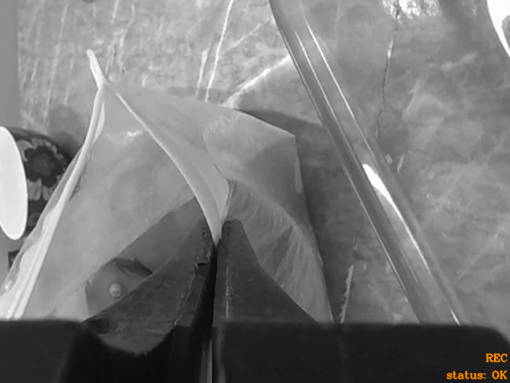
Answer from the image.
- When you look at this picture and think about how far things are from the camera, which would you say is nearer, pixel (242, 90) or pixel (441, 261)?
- pixel (441, 261)
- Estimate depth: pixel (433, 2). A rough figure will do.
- approximately 10 inches
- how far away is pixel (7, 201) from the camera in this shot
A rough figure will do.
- approximately 21 inches
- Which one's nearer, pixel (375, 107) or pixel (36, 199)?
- pixel (375, 107)
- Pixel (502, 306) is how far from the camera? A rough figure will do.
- approximately 10 inches
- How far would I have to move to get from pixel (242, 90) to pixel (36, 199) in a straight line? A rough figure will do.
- approximately 10 inches
